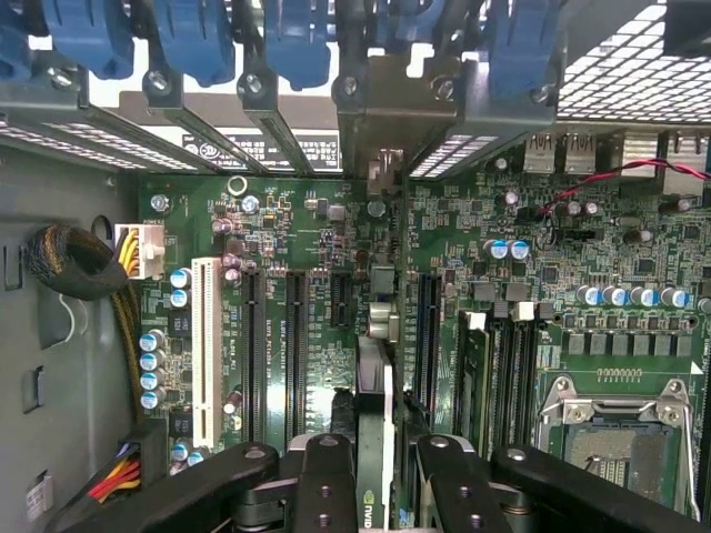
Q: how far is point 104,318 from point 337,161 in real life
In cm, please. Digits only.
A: 12.2
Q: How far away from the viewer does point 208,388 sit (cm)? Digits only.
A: 19.8
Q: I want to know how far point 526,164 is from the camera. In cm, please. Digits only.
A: 18.7
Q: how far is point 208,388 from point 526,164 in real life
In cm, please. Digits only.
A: 17.2
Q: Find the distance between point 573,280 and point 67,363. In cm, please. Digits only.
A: 22.0
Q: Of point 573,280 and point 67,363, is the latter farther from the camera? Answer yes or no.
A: No
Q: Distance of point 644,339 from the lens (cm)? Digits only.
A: 20.4
